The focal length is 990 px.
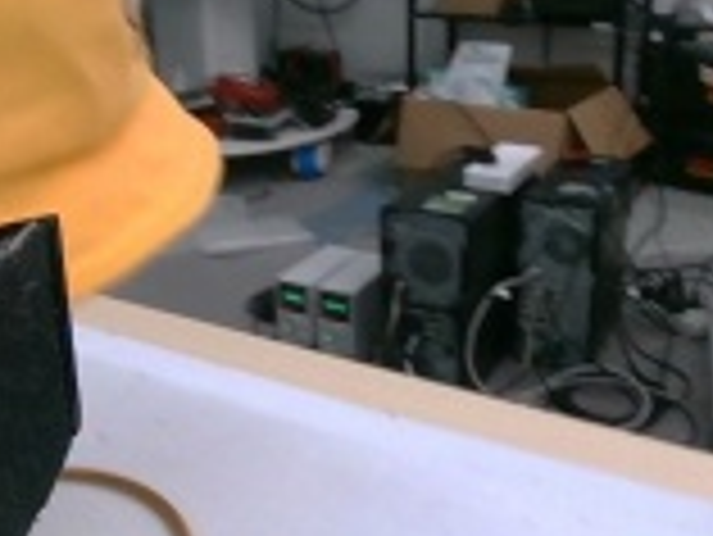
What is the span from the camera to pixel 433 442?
0.486 m

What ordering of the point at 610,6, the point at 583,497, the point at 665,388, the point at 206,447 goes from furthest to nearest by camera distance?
the point at 610,6 → the point at 665,388 → the point at 206,447 → the point at 583,497

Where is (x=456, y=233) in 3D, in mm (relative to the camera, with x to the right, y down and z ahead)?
(167, -58, 1644)

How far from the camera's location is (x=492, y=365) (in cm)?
186.4

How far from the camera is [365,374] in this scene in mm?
594

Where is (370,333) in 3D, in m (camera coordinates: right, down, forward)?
(0.026, 0.121, 1.846)

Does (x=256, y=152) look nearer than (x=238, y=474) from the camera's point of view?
No

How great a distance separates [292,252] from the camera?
7.749ft

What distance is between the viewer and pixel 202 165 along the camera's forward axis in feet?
1.102

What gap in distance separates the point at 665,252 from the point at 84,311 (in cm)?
193.9

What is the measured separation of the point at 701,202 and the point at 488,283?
119.8cm

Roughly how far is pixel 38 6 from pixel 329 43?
3399 mm

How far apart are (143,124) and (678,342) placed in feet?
6.018

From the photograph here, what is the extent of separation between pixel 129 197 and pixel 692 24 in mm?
1508

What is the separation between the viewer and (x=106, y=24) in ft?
0.936

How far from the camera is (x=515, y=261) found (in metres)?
1.819

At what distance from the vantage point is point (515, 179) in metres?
1.753

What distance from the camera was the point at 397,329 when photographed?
178.4cm

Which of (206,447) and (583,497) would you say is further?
(206,447)

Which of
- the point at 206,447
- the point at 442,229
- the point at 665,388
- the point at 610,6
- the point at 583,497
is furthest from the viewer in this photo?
the point at 610,6

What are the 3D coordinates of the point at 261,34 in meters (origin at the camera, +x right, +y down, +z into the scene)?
(-0.344, -0.847, 3.538)

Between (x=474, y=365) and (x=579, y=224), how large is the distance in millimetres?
315

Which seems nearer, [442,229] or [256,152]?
[442,229]
